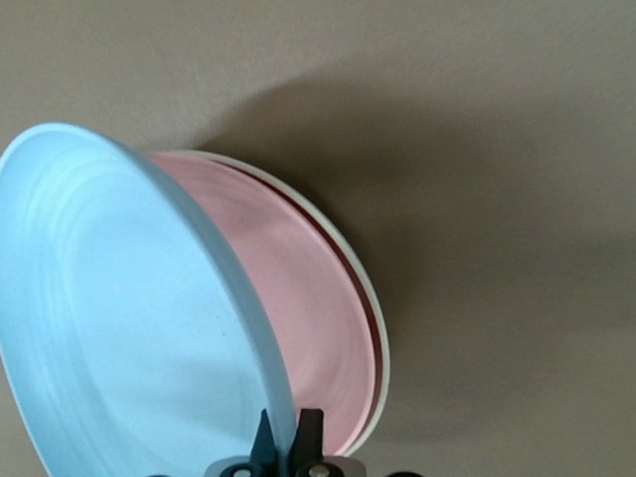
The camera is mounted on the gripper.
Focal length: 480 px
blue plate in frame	Yes.
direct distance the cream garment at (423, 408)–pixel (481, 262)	Cream garment not found.
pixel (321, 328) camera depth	24.0 cm.
